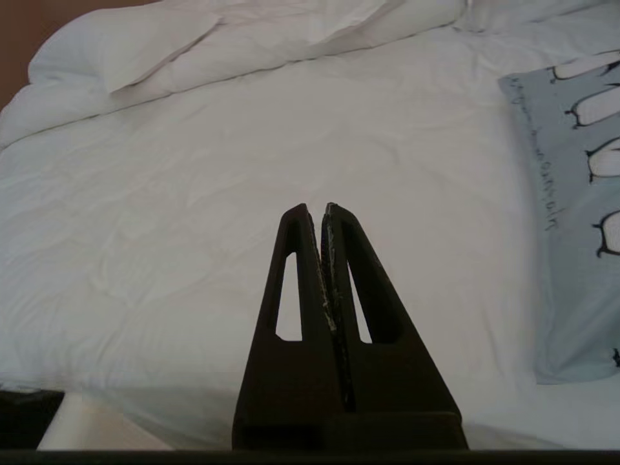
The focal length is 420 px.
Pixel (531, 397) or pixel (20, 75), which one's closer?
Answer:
Pixel (531, 397), it seems.
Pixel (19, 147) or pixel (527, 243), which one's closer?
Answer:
Pixel (527, 243), it seems.
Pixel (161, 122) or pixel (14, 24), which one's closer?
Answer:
Pixel (161, 122), it seems.
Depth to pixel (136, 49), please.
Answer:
The camera is 124 centimetres from pixel (136, 49).
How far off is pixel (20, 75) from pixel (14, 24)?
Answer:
Best guess: 29 centimetres.
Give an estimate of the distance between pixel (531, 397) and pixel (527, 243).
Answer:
That's roughly 23 centimetres.
